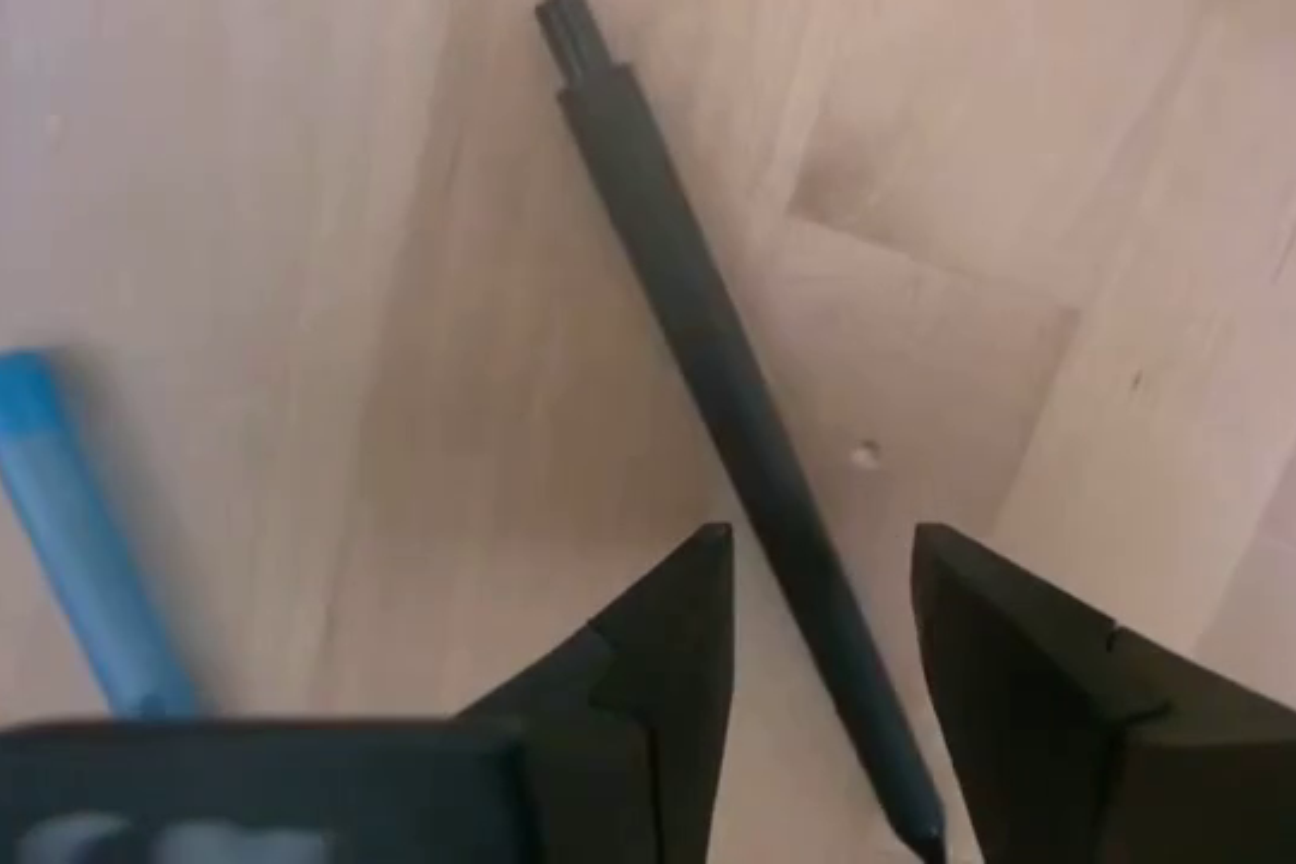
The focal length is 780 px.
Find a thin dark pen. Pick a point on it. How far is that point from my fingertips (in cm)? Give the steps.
Where the fingertips would meet: at (816, 561), depth ≈ 10.9 cm
Thin dark pen: at (716, 421), depth ≈ 10.5 cm
Forward = object depth - fingertip depth = 10.5 - 10.9 = -0.4 cm
Right of the fingertips ≈ -1.4 cm
Down from the fingertips ≈ -2.0 cm
Distance = √(forward² + right² + down²) = √((-0.4)² + (-1.4)² + (-2.0)²) = 2.5 cm
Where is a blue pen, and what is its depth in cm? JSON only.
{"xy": [66, 536], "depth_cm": 9.7}
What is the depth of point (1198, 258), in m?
0.11
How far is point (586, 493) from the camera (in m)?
0.11
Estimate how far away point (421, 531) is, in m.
0.11
